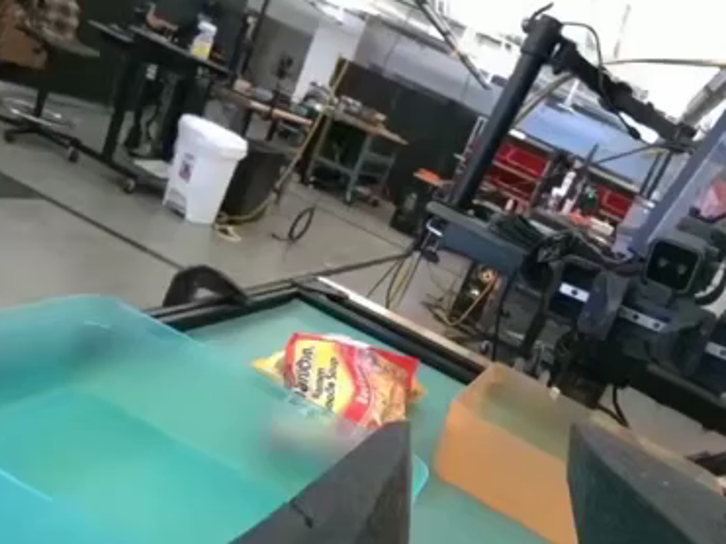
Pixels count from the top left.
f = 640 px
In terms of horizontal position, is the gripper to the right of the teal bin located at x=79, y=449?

Yes

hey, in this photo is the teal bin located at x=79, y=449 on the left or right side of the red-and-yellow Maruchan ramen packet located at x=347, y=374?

Left

